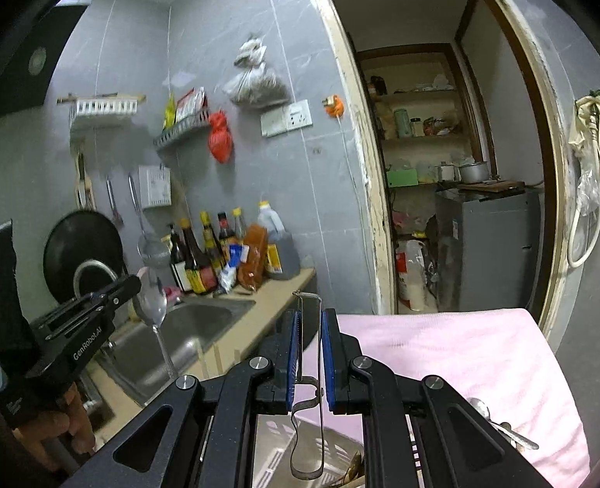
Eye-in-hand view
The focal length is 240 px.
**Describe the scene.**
This is a kitchen with grey tiled walls, a metal sink and a counter lined with bottles. A gripper holds a pair of metal tongs in front of a surface covered in pink cloth. Through a doorway there are shelves of household items and a grey appliance with pots on top.

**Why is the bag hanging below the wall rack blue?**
The bag hanging below the wall rack is actually red, not blue.

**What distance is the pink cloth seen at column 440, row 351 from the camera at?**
approximately 31.7 cm

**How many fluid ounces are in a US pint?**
16 fluid ounces

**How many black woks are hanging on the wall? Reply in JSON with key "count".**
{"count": 1}

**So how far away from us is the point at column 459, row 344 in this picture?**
approximately 31.7 cm

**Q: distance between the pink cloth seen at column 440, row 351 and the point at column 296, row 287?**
approximately 45.0 cm

